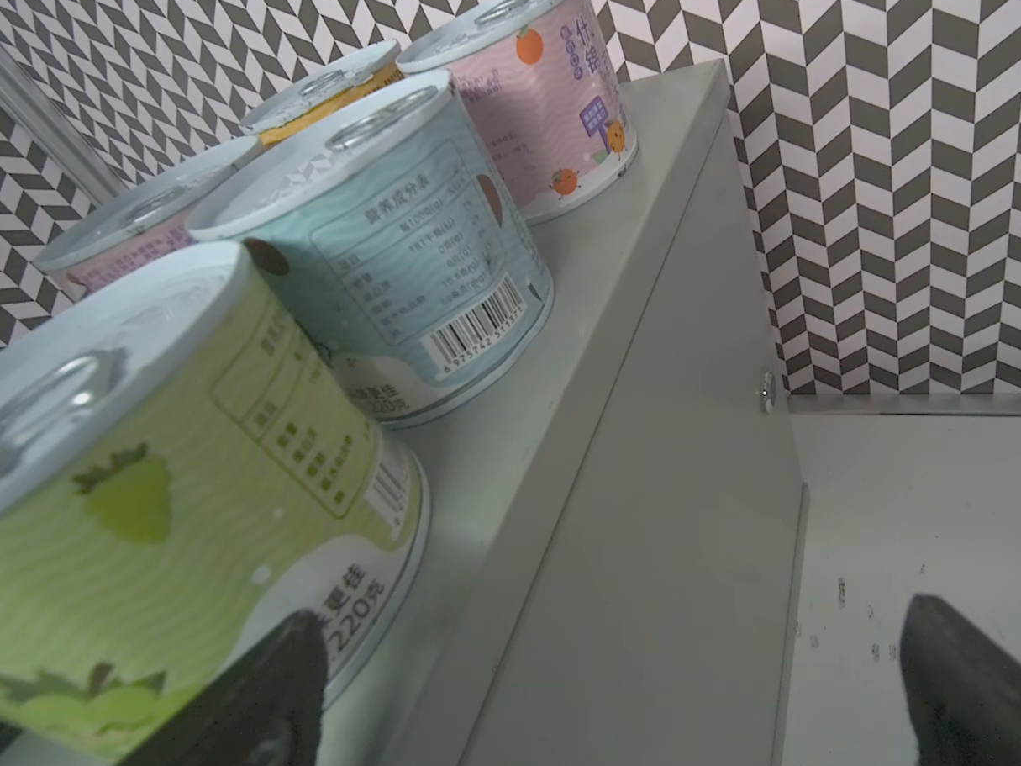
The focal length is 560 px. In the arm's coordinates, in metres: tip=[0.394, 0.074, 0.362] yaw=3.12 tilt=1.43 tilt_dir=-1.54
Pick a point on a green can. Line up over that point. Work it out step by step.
Green can: pixel (148, 488)
Going straight down, the gripper lands: below the picture
Gap right in the picture ~ -0.041 m
Gap up in the picture ~ 0.000 m
Picture right, in the arm's axes = (cos(yaw), sin(yaw)) = (cos(3.12), sin(3.12)) = (-1.000, 0.022)
Picture up, in the arm's axes = (-sin(yaw), cos(yaw)) = (-0.022, -1.000)
Move = gap right * picture right + gap up * picture up = -0.041 * (-1.000, 0.022) + 0.000 * (-0.022, -1.000) = (0.041, -0.001) m
Goal = tip + move = (0.394, 0.074) + (0.041, -0.001) = (0.435, 0.073) m
Length of the move = sqrt(0.041**2 + (-0.001)**2) = 0.041 m
Lined up before moving (within 0.02 m)? 0.041 >= 0.02, so no
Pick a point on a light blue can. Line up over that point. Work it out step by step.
Light blue can: pixel (372, 214)
Going straight down, the gripper lands: below the picture
Gap right in the picture ~ -0.025 m
Gap up in the picture ~ 0.059 m
Picture right, in the arm's axes = (cos(yaw), sin(yaw)) = (cos(3.12), sin(3.12)) = (-1.000, 0.022)
Picture up, in the arm's axes = (-sin(yaw), cos(yaw)) = (-0.022, -1.000)
Move = gap right * picture right + gap up * picture up = -0.025 * (-1.000, 0.022) + 0.059 * (-0.022, -1.000) = (0.024, -0.060) m
Goal = tip + move = (0.394, 0.074) + (0.024, -0.060) = (0.418, 0.014) m
Length of the move = sqrt(0.024**2 + (-0.060)**2) = 0.065 m
Lined up before moving (within 0.02 m)? 0.065 >= 0.02, so no
